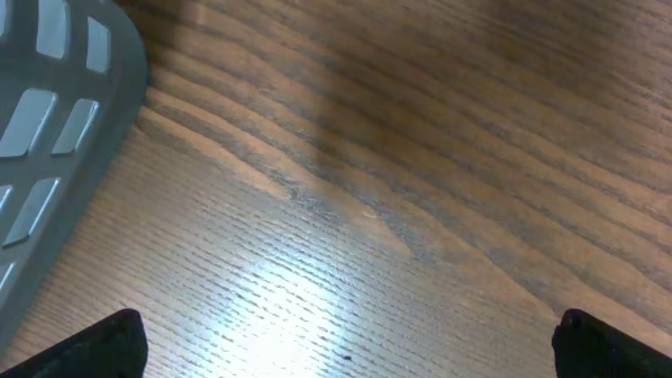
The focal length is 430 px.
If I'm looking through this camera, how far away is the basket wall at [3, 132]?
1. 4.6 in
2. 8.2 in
1. 4.6 in
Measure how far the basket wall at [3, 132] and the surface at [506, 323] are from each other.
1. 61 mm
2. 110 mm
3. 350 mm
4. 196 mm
4. 196 mm
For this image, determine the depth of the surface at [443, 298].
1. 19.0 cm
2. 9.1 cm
1. 19.0 cm
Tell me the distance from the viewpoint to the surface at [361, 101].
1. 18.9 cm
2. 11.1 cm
1. 18.9 cm
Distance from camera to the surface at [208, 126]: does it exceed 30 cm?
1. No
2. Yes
1. No
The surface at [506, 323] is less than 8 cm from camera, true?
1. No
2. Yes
1. No
